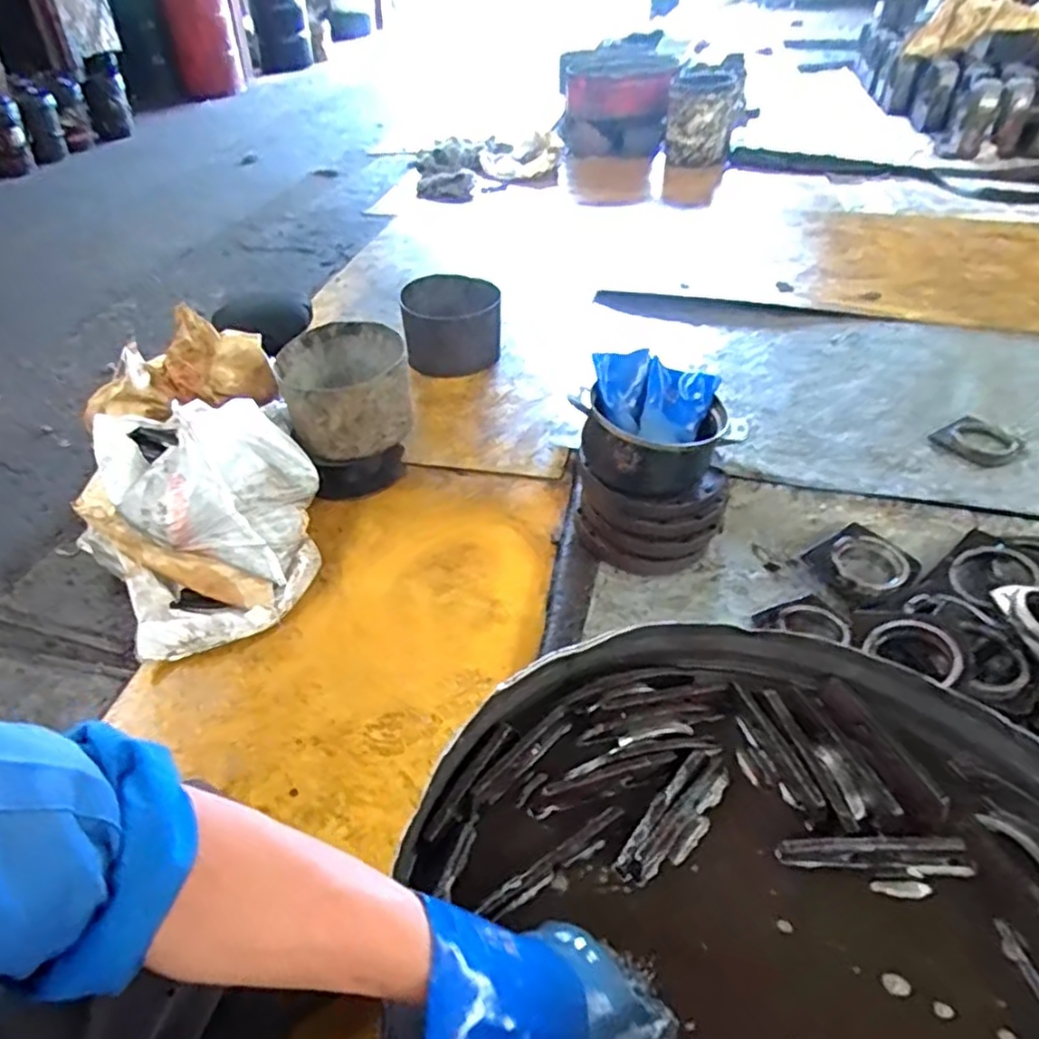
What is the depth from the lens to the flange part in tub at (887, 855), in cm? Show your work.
Edges: (776, 857), (969, 859)
Physical size across the view ≈ 15.9 cm
Apparent size = √((969 − 776)² + (859 − 857)²) = 193 px
Focal length ≈ 680 px
Depth = focal length × physical size ÷ apparent size = 680 × 15.9 ÷ 193 = 56.0 cm
